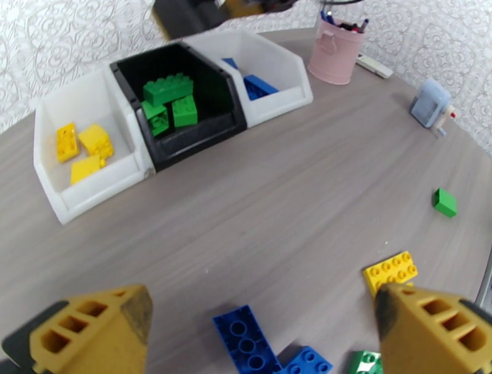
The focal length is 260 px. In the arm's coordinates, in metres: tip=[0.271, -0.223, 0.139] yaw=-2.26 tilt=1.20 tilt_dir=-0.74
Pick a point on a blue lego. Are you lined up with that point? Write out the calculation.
Blue lego: pixel (249, 351)
Spot straight below the gripper: (242, 333)
Error right in the image: about 0.006 m
Error up in the image: about -0.016 m
Image right, in the arm's axes = (cos(yaw), sin(yaw)) = (cos(-2.26), sin(-2.26)) = (-0.636, -0.772)
Image up, in the arm's axes = (-sin(yaw), cos(yaw)) = (0.772, -0.636)
Move = error right * image right + error up * image up = 0.006 * (-0.636, -0.772) + (-0.016) * (0.772, -0.636) = (-0.016, 0.006) m
Goal = tip + move = (0.271, -0.223) + (-0.016, 0.006) = (0.255, -0.217) m
Distance to move = sqrt((-0.016)^2 + 0.006^2) = 0.017 m
Lined up (within 0.02 m)? 0.017 < 0.02, so yes
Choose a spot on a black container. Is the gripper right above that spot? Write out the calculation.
Black container: pixel (221, 115)
Spot straight below the gripper: (242, 333)
Error right in the image: about -0.033 m
Error up in the image: about 0.218 m
Image right, in the arm's axes = (cos(yaw), sin(yaw)) = (cos(-2.26), sin(-2.26)) = (-0.636, -0.772)
Image up, in the arm's axes = (-sin(yaw), cos(yaw)) = (0.772, -0.636)
Move = error right * image right + error up * image up = -0.033 * (-0.636, -0.772) + 0.218 * (0.772, -0.636) = (0.189, -0.113) m
Goal = tip + move = (0.271, -0.223) + (0.189, -0.113) = (0.460, -0.336) m
Distance to move = sqrt(0.189^2 + (-0.113)^2) = 0.220 m
Lined up (within 0.02 m)? 0.220 >= 0.02, so no
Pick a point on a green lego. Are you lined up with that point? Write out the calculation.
Green lego: pixel (444, 204)
Spot straight below the gripper: (242, 333)
Error right in the image: about 0.277 m
Error up in the image: about 0.137 m
Image right, in the arm's axes = (cos(yaw), sin(yaw)) = (cos(-2.26), sin(-2.26)) = (-0.636, -0.772)
Image up, in the arm's axes = (-sin(yaw), cos(yaw)) = (0.772, -0.636)
Move = error right * image right + error up * image up = 0.277 * (-0.636, -0.772) + 0.137 * (0.772, -0.636) = (-0.070, -0.301) m
Goal = tip + move = (0.271, -0.223) + (-0.070, -0.301) = (0.201, -0.524) m
Distance to move = sqrt((-0.070)^2 + (-0.301)^2) = 0.309 m
Lined up (within 0.02 m)? 0.309 >= 0.02, so no
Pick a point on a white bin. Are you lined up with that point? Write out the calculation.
White bin: pixel (257, 56)
Spot straight below the gripper: (242, 333)
Error right in the image: about 0.007 m
Error up in the image: about 0.387 m
Image right, in the arm's axes = (cos(yaw), sin(yaw)) = (cos(-2.26), sin(-2.26)) = (-0.636, -0.772)
Image up, in the arm's axes = (-sin(yaw), cos(yaw)) = (0.772, -0.636)
Move = error right * image right + error up * image up = 0.007 * (-0.636, -0.772) + 0.387 * (0.772, -0.636) = (0.294, -0.252) m
Goal = tip + move = (0.271, -0.223) + (0.294, -0.252) = (0.565, -0.475) m
Distance to move = sqrt(0.294^2 + (-0.252)^2) = 0.387 m
Lined up (within 0.02 m)? 0.387 >= 0.02, so no
